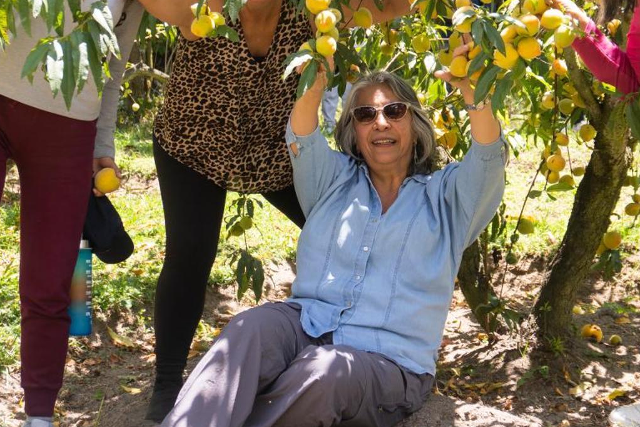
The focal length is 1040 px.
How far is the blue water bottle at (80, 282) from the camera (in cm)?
299.2
